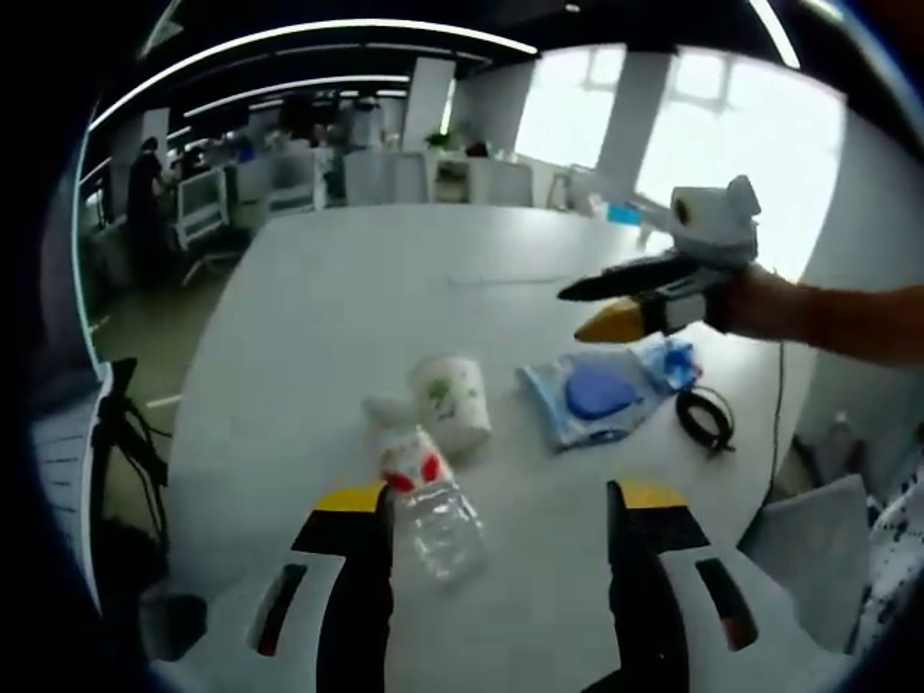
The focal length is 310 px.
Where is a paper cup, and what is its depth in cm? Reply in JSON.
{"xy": [448, 386], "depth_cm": 27.1}
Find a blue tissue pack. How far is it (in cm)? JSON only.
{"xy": [595, 396], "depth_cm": 36.1}
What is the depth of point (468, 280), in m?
0.553
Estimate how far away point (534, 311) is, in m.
0.512
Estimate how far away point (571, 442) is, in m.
0.305
